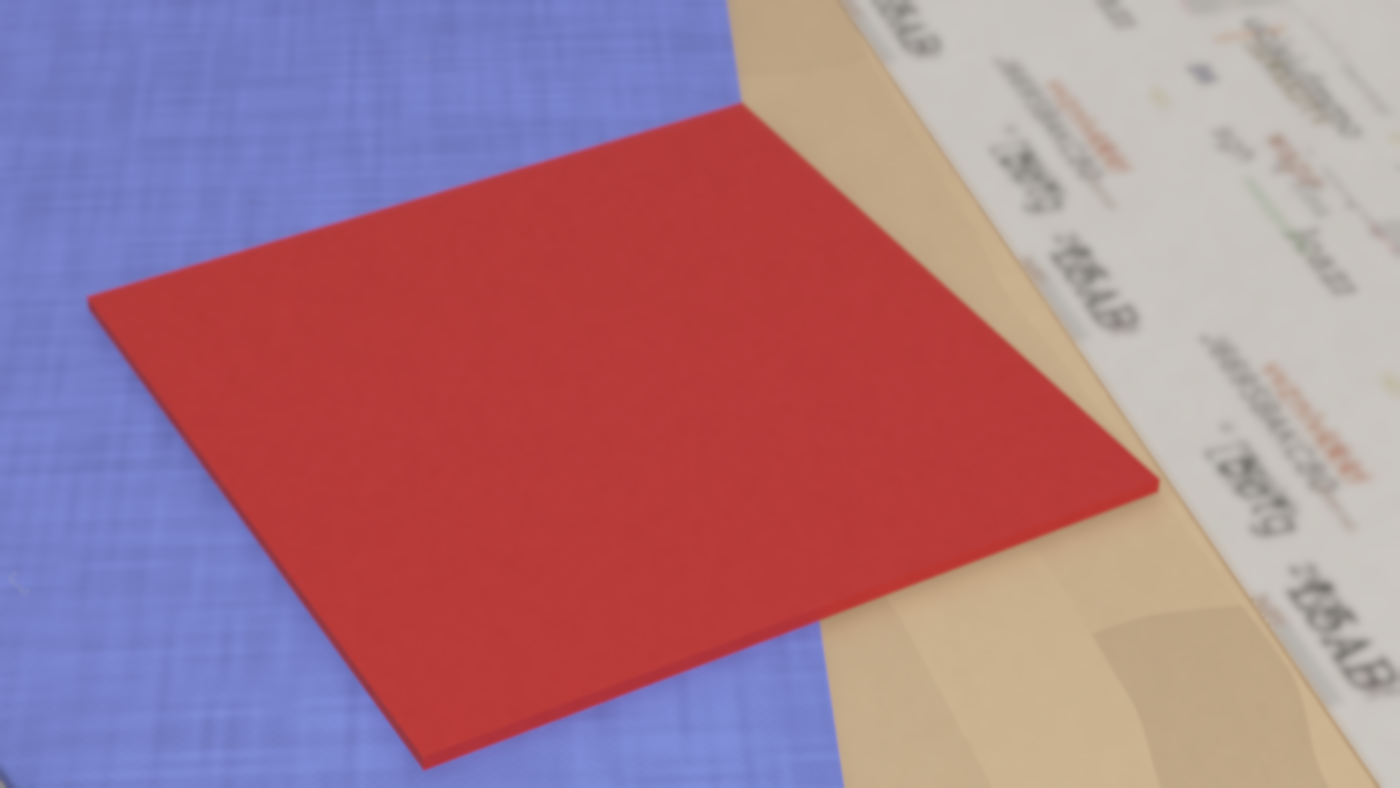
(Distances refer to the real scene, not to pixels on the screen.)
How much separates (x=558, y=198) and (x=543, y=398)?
47 millimetres

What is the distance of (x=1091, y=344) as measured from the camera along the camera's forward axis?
65.08 inches

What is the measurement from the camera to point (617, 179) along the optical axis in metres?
0.448

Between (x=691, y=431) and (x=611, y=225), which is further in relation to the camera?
(x=611, y=225)

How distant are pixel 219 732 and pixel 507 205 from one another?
0.110 meters

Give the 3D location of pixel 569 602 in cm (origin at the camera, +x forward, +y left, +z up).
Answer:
(37.4, 1.6, -2.5)

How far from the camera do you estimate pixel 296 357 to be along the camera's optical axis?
1.355 feet

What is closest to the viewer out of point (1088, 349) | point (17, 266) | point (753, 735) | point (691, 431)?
point (753, 735)

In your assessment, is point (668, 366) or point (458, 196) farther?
point (458, 196)

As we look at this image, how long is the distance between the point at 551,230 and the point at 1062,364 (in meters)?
0.074

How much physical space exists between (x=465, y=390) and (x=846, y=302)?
0.054m

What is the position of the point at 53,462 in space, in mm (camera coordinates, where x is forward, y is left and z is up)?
(398, 82, -9)

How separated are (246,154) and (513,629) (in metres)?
0.115

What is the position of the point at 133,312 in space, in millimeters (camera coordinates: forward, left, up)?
(421, 76, 11)

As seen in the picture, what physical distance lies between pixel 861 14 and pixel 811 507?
1.558 meters

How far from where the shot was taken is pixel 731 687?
1.201ft

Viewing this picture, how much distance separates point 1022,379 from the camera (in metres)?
0.411

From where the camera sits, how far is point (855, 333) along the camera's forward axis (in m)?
0.419

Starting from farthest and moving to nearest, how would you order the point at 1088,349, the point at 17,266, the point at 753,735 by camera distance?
the point at 1088,349, the point at 17,266, the point at 753,735

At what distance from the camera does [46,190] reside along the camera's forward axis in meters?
0.448

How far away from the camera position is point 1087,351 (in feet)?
5.407

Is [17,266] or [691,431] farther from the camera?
[17,266]

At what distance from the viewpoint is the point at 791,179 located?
449 millimetres
